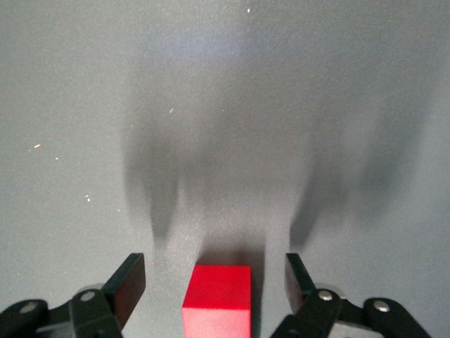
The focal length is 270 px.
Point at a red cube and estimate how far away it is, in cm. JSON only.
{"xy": [217, 303], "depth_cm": 13.6}
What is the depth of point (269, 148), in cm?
14.5
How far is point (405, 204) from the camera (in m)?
0.15
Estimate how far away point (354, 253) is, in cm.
15.7
